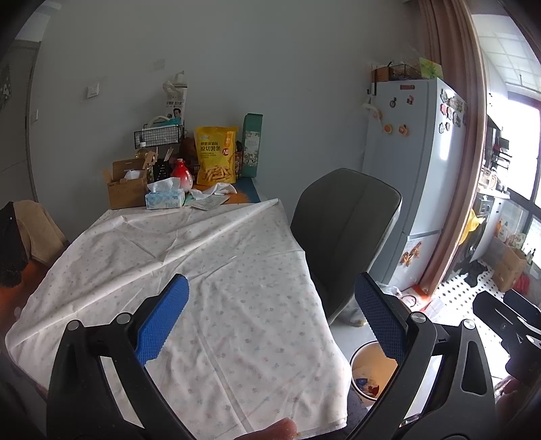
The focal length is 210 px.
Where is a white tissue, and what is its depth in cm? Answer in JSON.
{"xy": [220, 188], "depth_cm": 84.3}
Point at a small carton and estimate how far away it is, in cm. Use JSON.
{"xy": [126, 193], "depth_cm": 65.4}
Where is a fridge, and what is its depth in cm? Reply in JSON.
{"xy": [416, 138], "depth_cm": 82.3}
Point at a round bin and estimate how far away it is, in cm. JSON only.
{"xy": [369, 363], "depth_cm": 61.3}
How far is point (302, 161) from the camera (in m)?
1.244
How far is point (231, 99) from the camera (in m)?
1.014
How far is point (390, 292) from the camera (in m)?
0.980
